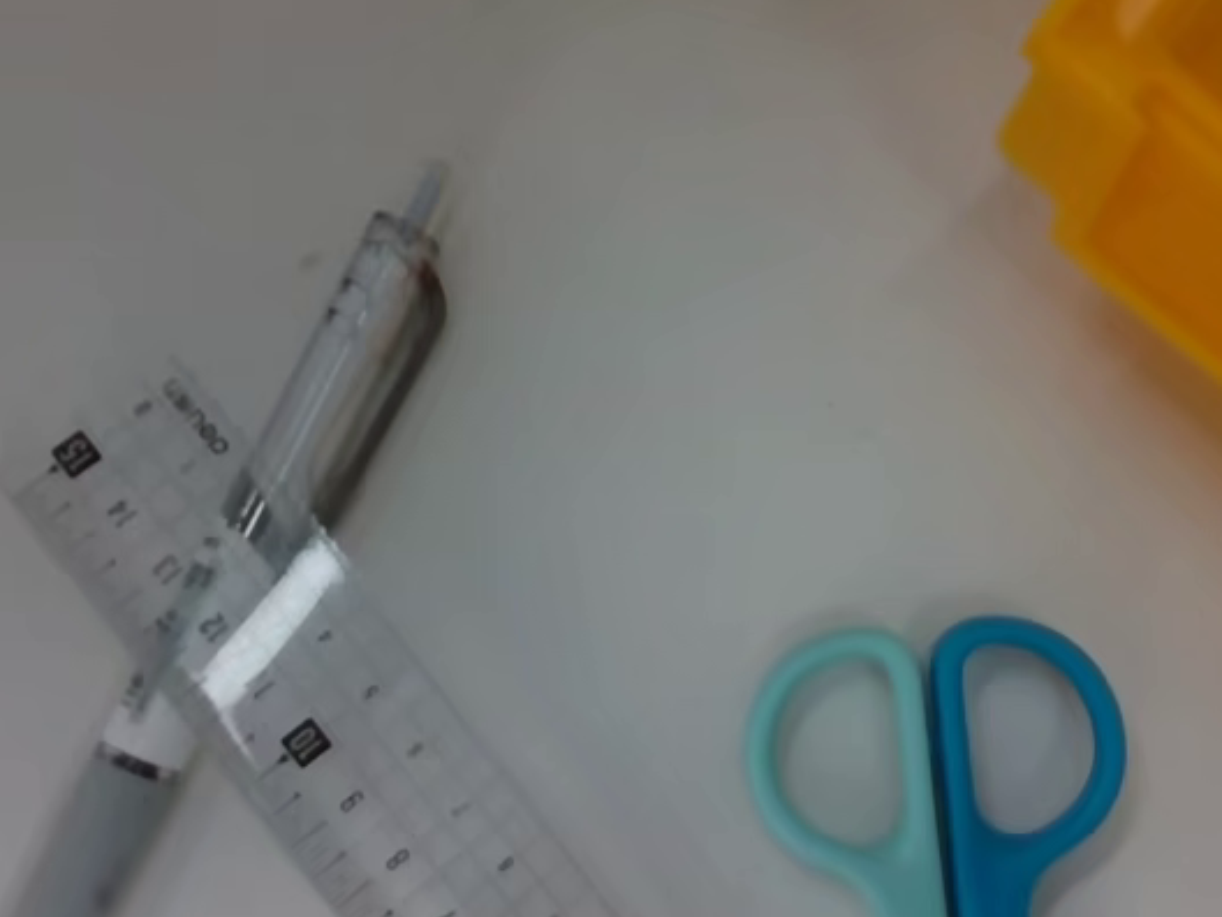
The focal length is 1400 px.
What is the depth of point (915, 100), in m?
0.219
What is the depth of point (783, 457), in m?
0.206
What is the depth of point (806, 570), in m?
0.203
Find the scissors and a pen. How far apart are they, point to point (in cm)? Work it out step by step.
Scissors: pixel (947, 883), depth ≈ 19.4 cm
Pen: pixel (362, 362), depth ≈ 20.0 cm
Difference across the image ≈ 11.0 cm
Depth difference = 20.0 - 19.4 = 0.6 cm
Distance = √(difference across the image² + depth difference²) = √(11.0² + 0.6²) = 11.0 cm
